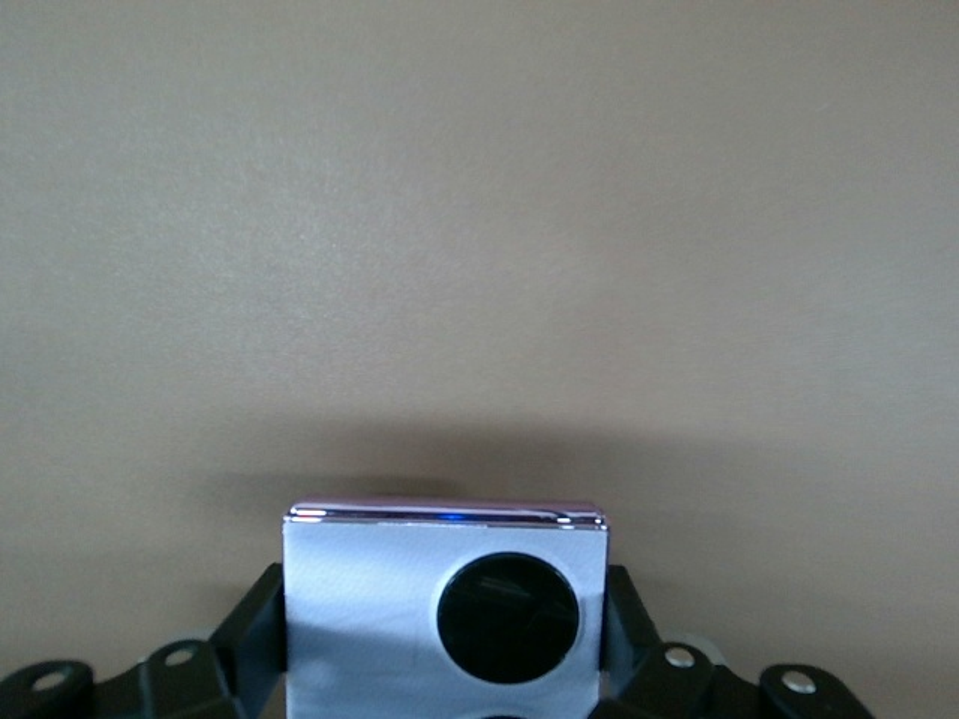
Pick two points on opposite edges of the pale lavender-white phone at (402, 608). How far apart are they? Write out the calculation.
Actual span ≈ 7.0 cm
Edge pixels: (286, 608), (601, 608)
Apparent span = 601 - 286 = 315 px
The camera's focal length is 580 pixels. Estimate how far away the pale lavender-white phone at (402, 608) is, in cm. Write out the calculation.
Depth = focal length × actual span / apparent span = 580 × 7.0 / 315 = 12.9 cm
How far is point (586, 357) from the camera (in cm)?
17.8
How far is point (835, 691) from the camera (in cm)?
9.6
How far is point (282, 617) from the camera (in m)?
0.138
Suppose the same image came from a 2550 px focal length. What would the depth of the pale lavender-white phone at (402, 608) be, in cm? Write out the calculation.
Depth = focal length × actual span / apparent span = 2550 × 7.0 / 315 = 56.7 cm
